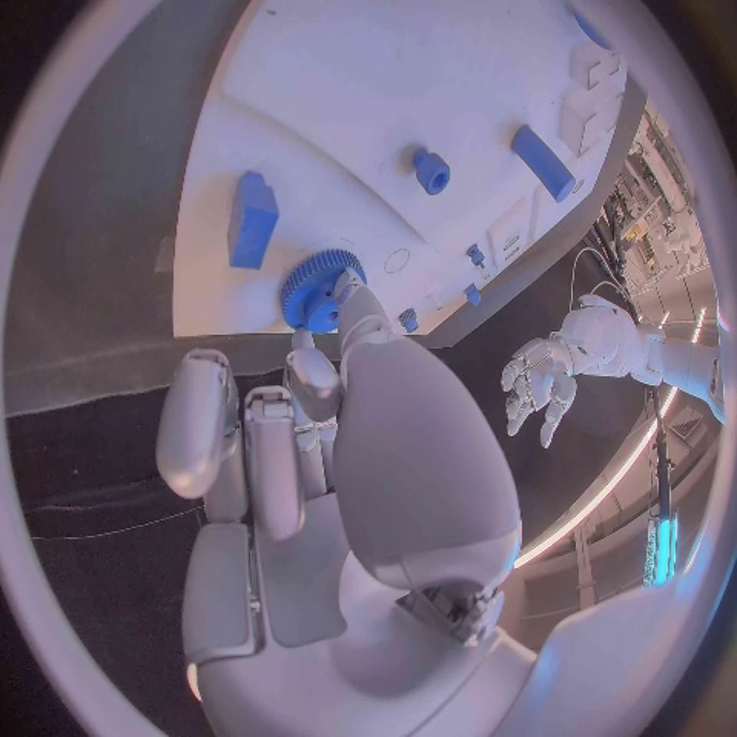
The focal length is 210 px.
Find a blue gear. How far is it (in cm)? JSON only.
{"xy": [320, 286], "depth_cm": 12.1}
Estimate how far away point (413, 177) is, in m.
0.080
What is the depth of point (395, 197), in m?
0.087
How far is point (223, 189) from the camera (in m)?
0.058
